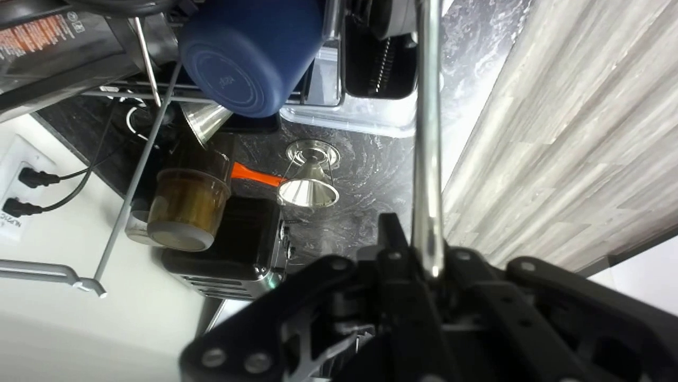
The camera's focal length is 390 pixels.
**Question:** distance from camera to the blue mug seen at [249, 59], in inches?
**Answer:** 10.4 in.

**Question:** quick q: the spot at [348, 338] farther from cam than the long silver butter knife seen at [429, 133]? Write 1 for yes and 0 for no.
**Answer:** 0

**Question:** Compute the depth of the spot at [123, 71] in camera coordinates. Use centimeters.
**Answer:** 32.1 cm.

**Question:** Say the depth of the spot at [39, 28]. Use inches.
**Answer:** 11.0 in.

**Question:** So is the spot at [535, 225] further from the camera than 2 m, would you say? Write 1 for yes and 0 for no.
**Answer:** 1

